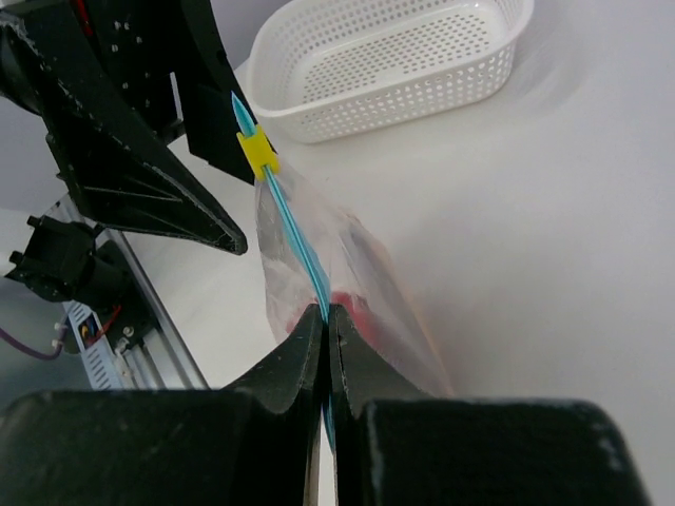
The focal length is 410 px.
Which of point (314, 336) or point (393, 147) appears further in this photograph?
point (393, 147)

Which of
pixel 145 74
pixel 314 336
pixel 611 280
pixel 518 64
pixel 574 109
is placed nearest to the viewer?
pixel 314 336

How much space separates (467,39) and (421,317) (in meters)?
0.39

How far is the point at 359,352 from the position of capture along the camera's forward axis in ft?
0.32

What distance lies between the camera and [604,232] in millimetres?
380

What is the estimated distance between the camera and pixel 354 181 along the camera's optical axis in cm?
52.1

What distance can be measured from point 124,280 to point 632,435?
59.1 centimetres

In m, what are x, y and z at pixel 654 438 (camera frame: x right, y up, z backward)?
(0.234, -0.134, -0.302)

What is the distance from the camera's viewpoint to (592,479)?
30 mm

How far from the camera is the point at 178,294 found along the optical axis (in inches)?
21.67

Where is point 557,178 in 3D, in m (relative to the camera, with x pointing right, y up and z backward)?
(0.226, 0.080, -0.422)

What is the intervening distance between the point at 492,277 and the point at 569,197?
11.3cm

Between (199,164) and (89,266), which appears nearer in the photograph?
(89,266)

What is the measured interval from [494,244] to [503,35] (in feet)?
0.98

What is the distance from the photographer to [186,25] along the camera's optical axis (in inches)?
7.70

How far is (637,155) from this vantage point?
1.314 ft

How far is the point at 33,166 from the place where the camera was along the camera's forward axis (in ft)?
2.34

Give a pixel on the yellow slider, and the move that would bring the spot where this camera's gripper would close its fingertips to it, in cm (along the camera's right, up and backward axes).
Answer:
(255, 153), offset (-3.7, 7.2, -5.9)
